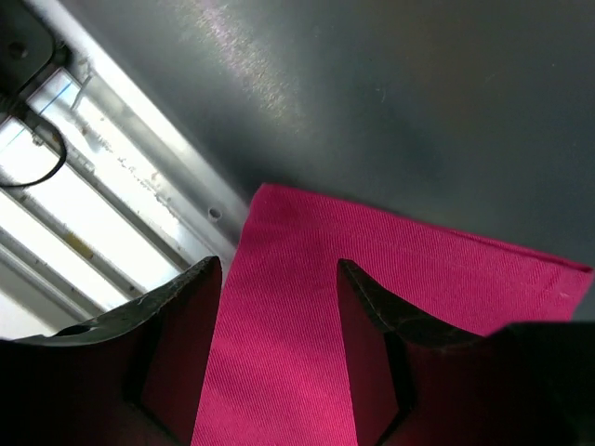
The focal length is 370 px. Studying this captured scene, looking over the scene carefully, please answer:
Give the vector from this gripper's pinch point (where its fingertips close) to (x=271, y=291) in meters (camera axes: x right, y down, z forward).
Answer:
(-0.004, 0.015, 0.032)

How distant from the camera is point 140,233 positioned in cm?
17.3

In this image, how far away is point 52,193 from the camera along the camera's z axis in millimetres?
162

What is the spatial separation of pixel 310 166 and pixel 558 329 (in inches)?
5.80

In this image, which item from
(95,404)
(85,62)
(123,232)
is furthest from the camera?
(123,232)

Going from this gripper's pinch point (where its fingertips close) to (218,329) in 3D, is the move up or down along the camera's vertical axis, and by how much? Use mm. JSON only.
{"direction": "down", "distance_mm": 36}

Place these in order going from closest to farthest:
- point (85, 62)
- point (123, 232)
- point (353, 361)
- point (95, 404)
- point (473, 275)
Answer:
point (95, 404) < point (353, 361) < point (85, 62) < point (123, 232) < point (473, 275)

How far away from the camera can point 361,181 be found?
0.182 m

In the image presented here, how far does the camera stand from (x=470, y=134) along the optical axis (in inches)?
7.20

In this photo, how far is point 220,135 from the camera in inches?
6.50

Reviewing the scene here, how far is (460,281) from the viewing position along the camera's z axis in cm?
19.8

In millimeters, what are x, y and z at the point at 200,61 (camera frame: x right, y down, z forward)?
(-38, -70, 155)

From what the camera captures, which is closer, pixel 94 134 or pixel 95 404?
pixel 95 404

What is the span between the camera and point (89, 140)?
158 mm

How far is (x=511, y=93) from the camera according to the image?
179 mm

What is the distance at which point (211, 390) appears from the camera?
0.634ft

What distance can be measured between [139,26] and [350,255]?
0.139m

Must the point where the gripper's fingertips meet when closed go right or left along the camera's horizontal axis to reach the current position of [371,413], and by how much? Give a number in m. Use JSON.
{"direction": "right", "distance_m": 0.025}

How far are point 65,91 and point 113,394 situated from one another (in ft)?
0.448

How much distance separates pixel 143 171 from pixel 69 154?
1.24 inches

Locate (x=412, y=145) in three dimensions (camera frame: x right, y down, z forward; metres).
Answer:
(0.060, -0.040, 0.180)

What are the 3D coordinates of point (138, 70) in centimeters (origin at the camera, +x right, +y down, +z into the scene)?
(-6.4, -6.6, 15.2)

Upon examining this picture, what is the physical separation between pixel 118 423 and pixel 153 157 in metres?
0.119

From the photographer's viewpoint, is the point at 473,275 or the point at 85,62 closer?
the point at 85,62

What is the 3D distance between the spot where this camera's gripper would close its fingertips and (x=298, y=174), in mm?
50

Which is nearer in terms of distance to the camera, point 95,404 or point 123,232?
point 95,404
